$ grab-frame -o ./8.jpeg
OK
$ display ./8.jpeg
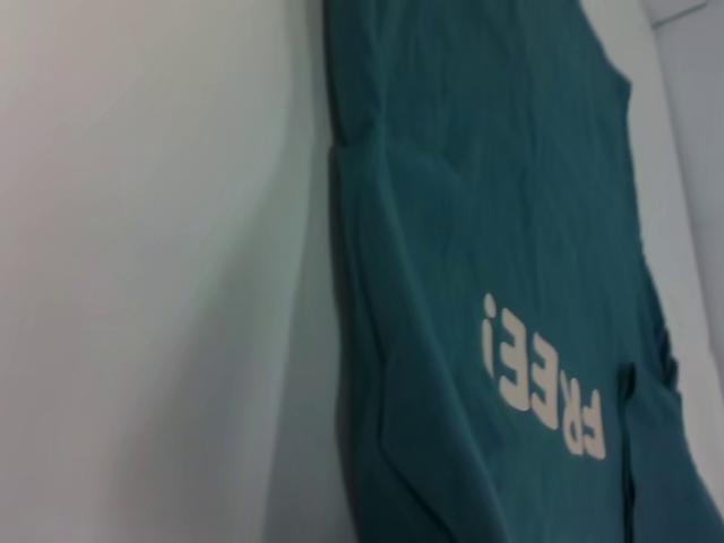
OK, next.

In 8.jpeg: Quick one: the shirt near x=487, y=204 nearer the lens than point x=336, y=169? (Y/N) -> N
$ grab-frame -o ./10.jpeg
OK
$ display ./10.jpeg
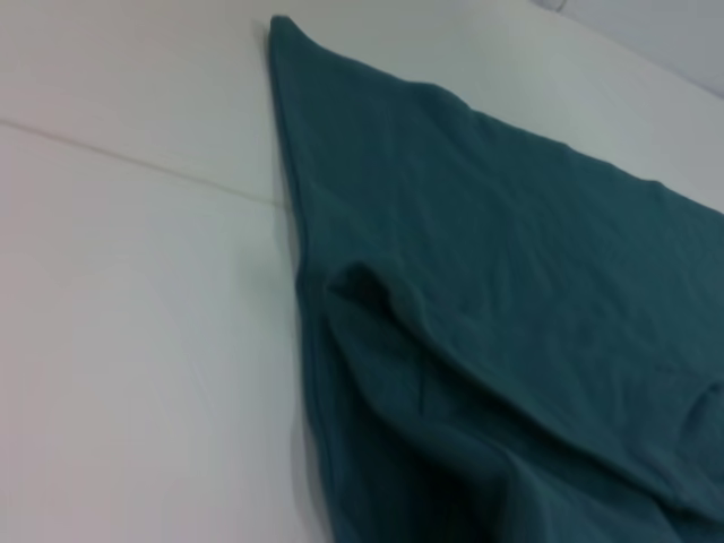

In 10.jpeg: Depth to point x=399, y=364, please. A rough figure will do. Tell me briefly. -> Depth: 29cm.
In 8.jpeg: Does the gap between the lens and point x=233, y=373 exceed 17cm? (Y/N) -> Y
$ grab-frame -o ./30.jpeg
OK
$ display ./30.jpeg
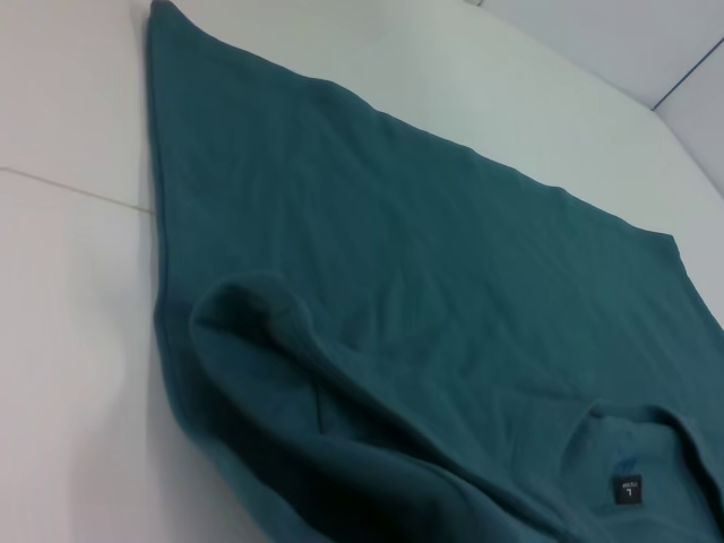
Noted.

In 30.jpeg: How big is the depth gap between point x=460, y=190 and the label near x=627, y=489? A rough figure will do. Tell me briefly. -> Point x=460, y=190 is farther by 13cm.
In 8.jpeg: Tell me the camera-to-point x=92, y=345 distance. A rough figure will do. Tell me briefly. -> 18cm from the camera.
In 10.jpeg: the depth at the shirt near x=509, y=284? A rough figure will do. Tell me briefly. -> Roughly 39cm from the viewpoint.
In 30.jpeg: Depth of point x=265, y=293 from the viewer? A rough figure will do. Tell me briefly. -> About 30cm.
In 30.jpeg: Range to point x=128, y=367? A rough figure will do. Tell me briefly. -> Point x=128, y=367 sits about 25cm away.
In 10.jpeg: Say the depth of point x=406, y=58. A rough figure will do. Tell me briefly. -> 55cm from the camera.
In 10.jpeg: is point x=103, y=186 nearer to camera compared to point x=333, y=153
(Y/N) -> Y
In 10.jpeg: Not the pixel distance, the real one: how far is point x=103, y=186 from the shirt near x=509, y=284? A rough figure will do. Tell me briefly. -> It's about 22cm.
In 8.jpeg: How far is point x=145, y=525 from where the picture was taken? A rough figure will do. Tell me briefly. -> Estimated at 18cm.
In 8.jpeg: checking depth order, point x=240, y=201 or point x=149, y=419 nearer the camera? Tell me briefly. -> Point x=149, y=419.
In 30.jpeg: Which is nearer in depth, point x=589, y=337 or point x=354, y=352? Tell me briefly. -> Point x=354, y=352, it seems.
